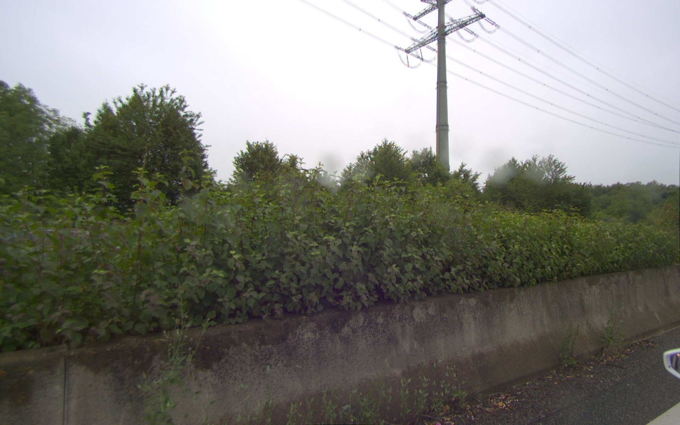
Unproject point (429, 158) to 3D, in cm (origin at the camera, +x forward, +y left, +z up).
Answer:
(4361, -1092, 683)

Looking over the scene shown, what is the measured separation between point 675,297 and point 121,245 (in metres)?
7.39

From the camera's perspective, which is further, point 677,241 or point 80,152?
point 80,152

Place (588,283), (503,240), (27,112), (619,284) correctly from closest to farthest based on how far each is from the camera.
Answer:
(503,240), (588,283), (619,284), (27,112)

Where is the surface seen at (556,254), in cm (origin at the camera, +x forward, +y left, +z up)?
(402, -246, -43)

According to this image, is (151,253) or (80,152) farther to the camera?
(80,152)

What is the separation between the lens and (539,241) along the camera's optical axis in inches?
156

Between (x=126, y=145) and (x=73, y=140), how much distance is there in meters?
4.67

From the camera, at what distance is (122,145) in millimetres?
24935

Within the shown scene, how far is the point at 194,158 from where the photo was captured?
86.6ft

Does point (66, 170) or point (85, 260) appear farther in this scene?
point (66, 170)

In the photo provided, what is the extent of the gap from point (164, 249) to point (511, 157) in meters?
51.6

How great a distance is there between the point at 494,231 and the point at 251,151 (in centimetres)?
3080

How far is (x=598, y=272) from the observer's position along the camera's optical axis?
4451 mm

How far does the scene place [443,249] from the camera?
10.6 ft

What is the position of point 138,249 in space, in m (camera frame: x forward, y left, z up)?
(2.15, 1.26, -0.21)

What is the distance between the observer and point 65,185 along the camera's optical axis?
23.7m

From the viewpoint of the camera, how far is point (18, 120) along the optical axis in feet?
70.5

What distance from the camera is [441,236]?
3.18 meters

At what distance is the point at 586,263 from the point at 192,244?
4.28 metres

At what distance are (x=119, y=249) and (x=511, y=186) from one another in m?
47.0

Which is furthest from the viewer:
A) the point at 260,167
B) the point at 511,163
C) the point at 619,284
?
the point at 511,163

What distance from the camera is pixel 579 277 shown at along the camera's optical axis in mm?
4135
